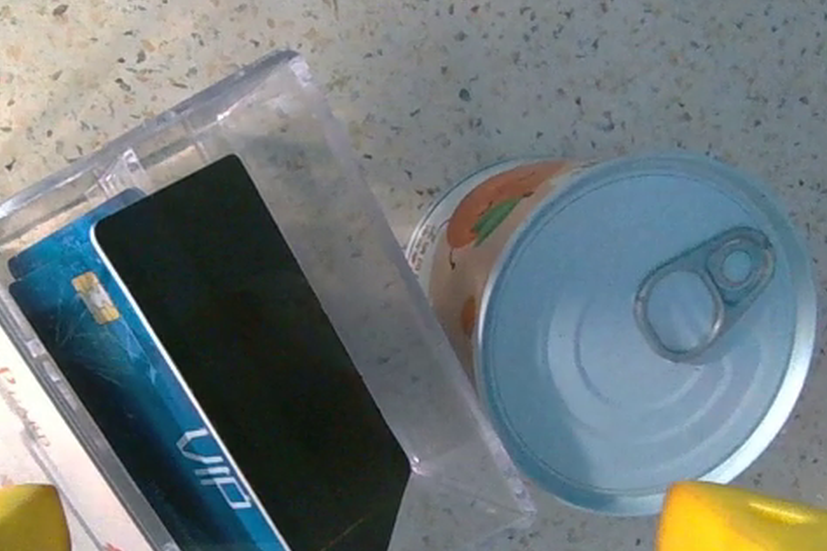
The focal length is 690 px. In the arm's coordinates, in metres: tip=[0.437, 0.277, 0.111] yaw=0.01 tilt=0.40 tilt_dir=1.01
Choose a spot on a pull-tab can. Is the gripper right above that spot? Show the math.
Pull-tab can: pixel (621, 302)
Going straight down, the gripper lands at: (281, 350)
Error right in the image ≈ 0.062 m
Error up in the image ≈ 0.021 m
Image right, in the arm's axes = (cos(yaw), sin(yaw)) = (cos(0.01), sin(0.01)) = (1.000, 0.010)
Image up, in the arm's axes = (-sin(yaw), cos(yaw)) = (-0.010, 1.000)
Move = error right * image right + error up * image up = 0.062 * (1.000, 0.010) + 0.021 * (-0.010, 1.000) = (0.062, 0.022) m
Target = tip + move = (0.437, 0.277) + (0.062, 0.022) = (0.499, 0.299) m
Length of the move = sqrt(0.062^2 + 0.022^2) = 0.066 m
Lined up (within 0.02 m)? 0.066 >= 0.02, so no
